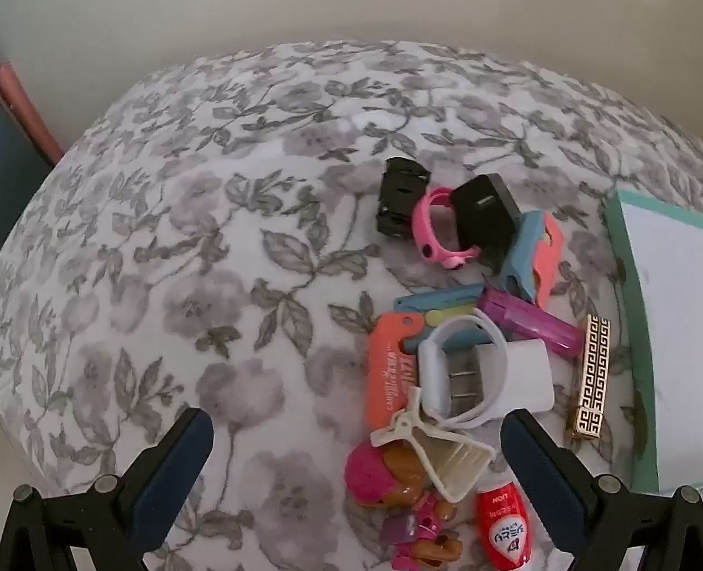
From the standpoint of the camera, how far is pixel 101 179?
37.6cm

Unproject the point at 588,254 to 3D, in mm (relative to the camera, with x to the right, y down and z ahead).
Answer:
(188, -29, 223)

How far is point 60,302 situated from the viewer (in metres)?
0.274

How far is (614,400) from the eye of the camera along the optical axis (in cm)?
16.8

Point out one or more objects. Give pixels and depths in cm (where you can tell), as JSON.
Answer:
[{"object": "pink watch", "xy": [437, 233]}, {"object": "red tube", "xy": [504, 532], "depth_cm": 13.1}, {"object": "black charger", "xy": [487, 213], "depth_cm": 20.1}, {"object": "white watch", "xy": [462, 371], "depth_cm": 19.6}, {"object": "gold patterned bar", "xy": [593, 377], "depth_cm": 16.6}, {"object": "purple lighter", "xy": [529, 321], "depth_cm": 18.3}]

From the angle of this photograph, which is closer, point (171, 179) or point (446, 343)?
point (446, 343)

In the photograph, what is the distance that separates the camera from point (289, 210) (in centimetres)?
27.6

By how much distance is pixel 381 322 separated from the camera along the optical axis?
0.196m

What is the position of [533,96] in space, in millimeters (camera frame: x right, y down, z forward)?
(220, -238, 331)

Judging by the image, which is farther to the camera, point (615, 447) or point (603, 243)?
point (603, 243)

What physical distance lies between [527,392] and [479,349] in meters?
0.037

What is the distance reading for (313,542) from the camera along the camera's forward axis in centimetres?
15.5

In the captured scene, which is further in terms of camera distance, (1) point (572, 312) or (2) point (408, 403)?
(1) point (572, 312)

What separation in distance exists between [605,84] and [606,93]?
0.189 feet

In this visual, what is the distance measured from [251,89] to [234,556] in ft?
1.699

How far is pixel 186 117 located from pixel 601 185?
0.515 metres

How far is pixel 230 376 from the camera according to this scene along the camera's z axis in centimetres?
21.3

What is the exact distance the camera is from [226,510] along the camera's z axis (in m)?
0.168
